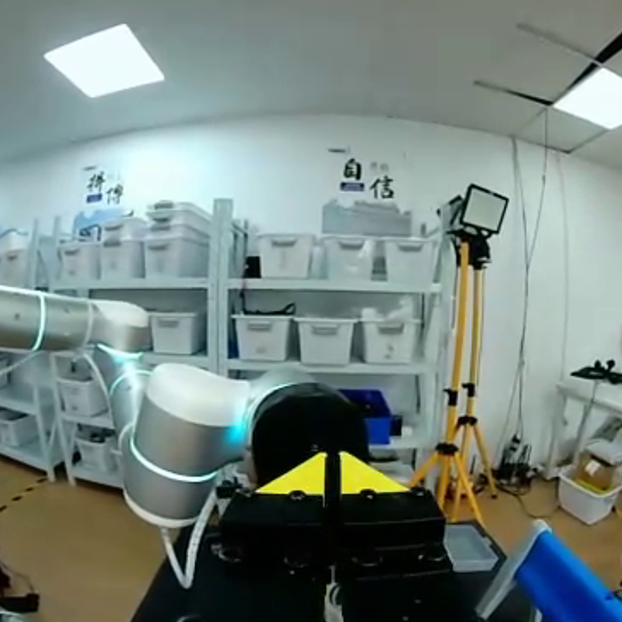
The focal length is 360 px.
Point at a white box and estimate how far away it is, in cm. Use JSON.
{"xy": [325, 337], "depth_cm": 173.7}
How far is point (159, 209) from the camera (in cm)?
174.7
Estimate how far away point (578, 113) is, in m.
1.73
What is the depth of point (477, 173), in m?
2.33
